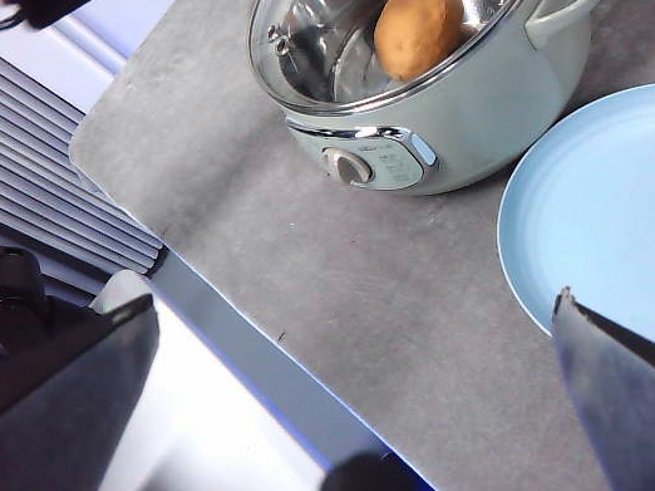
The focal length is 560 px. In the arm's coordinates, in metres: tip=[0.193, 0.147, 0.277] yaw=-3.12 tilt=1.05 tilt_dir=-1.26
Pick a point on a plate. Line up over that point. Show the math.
Plate: at (625, 207)
Going straight down, the gripper lands at: (557, 483)
Error right in the image ≈ 0.078 m
Error up in the image ≈ 0.159 m
Image right, in the arm's axes = (cos(yaw), sin(yaw)) = (cos(-3.12), sin(-3.12)) = (-1.000, -0.022)
Image up, in the arm's axes = (-sin(yaw), cos(yaw)) = (0.022, -1.000)
Move = error right * image right + error up * image up = 0.078 * (-1.000, -0.022) + 0.159 * (0.022, -1.000) = (-0.075, -0.161) m
Goal = tip + move = (0.193, 0.147) + (-0.075, -0.161) = (0.118, -0.014) m
Distance to move = sqrt((-0.075)^2 + (-0.161)^2) = 0.178 m
Lined up before moving (within 0.02 m)? 0.178 >= 0.02, so no
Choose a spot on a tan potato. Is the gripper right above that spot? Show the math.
Tan potato: at (418, 29)
Going straight down, the gripper lands at: (557, 483)
Error right in the image ≈ -0.026 m
Error up in the image ≈ 0.298 m
Image right, in the arm's axes = (cos(yaw), sin(yaw)) = (cos(-3.12), sin(-3.12)) = (-1.000, -0.022)
Image up, in the arm's axes = (-sin(yaw), cos(yaw)) = (0.022, -1.000)
Move = error right * image right + error up * image up = -0.026 * (-1.000, -0.022) + 0.298 * (0.022, -1.000) = (0.033, -0.297) m
Goal = tip + move = (0.193, 0.147) + (0.033, -0.297) = (0.226, -0.150) m
Distance to move = sqrt(0.033^2 + (-0.297)^2) = 0.299 m
Lined up (within 0.02 m)? 0.299 >= 0.02, so no
